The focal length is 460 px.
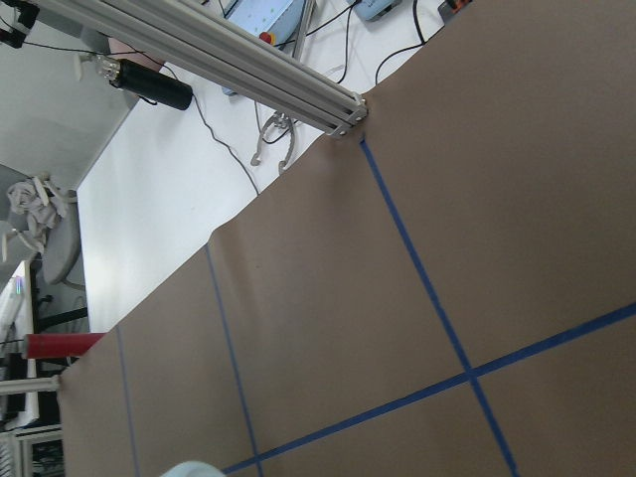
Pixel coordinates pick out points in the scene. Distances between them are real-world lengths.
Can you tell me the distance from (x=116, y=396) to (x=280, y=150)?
694mm

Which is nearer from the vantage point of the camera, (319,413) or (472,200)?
(472,200)

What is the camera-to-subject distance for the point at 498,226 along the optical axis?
516 mm

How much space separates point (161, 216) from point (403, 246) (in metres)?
0.845

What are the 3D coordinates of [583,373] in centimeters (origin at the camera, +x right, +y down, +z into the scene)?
(25.5, 13.1, 44.2)

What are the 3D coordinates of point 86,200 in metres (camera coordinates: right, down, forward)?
(-0.815, -0.129, 1.612)

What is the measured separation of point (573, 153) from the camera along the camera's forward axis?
18.57 inches

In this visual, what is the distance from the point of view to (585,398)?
1.437 ft

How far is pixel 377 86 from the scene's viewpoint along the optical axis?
2.150 feet

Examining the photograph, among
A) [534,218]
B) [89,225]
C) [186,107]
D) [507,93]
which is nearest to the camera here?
[534,218]

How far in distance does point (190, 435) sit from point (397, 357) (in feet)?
1.623

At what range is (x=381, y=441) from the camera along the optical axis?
0.584m

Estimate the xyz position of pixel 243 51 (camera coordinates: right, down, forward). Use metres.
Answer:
(-0.082, -0.204, 0.503)

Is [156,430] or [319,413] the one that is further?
[156,430]

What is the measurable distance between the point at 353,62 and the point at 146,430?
2.811 ft

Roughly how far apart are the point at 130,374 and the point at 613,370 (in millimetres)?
959

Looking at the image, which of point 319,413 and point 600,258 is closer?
point 600,258

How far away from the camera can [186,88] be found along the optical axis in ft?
3.906

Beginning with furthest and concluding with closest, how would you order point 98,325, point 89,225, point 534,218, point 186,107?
point 89,225, point 98,325, point 186,107, point 534,218

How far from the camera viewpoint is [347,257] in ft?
2.158

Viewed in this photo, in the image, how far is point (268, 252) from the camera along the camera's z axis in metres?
0.774

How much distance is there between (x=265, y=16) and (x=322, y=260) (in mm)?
595

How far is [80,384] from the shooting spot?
4.006 feet
